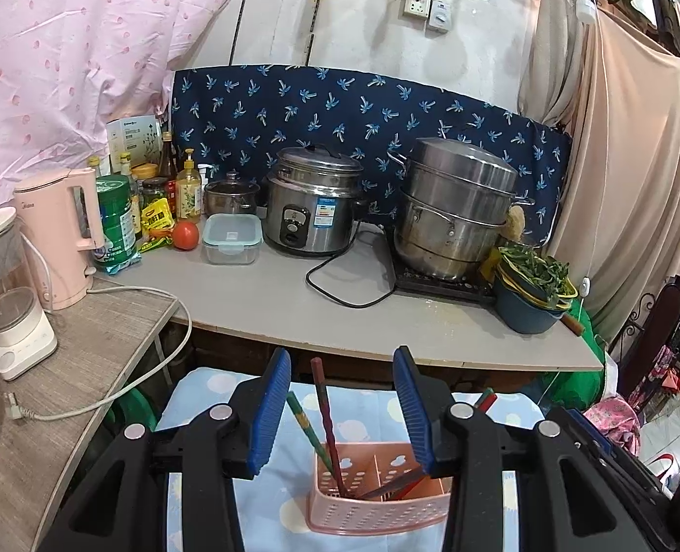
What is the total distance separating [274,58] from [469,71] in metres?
0.705

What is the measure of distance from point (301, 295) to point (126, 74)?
819 millimetres

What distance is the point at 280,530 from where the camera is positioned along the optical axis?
263 mm

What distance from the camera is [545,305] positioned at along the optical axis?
573 millimetres

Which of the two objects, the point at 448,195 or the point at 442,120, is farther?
the point at 442,120

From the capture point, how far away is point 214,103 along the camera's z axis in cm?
84.6

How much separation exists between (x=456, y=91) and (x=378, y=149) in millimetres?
393

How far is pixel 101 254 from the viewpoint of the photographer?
52.9cm

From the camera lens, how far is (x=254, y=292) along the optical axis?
622 mm

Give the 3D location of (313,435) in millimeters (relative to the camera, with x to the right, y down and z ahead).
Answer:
(-22, 136, 231)

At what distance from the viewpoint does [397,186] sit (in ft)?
3.263

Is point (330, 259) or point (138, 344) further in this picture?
point (330, 259)

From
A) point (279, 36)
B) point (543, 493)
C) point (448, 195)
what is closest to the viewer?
point (543, 493)

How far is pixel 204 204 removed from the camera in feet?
2.892

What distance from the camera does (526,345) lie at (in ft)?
2.030

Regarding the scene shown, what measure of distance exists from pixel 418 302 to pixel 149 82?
3.393 feet

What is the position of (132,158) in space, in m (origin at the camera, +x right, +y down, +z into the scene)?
(-0.644, -0.364, 0.721)

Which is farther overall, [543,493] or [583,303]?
[583,303]

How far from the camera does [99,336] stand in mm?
376

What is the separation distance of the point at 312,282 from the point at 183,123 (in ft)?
2.524

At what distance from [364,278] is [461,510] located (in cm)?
71.7

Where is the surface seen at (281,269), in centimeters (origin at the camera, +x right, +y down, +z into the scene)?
(-14.1, -1.5, 72.0)

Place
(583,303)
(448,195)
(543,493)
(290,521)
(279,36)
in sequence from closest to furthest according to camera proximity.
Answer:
(543,493) → (290,521) → (448,195) → (279,36) → (583,303)
